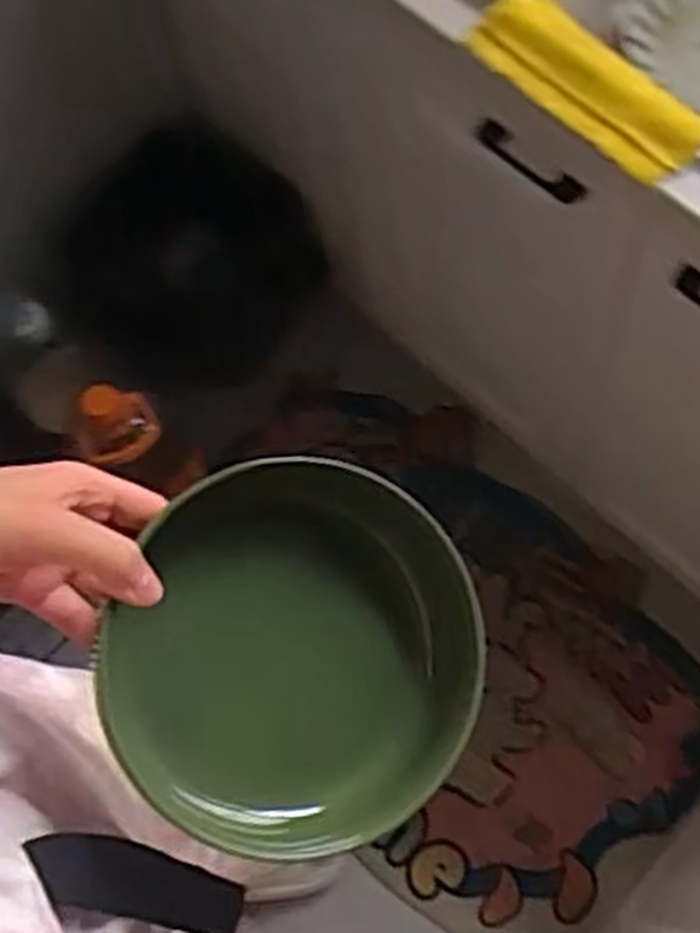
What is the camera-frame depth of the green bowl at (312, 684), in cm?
50.6
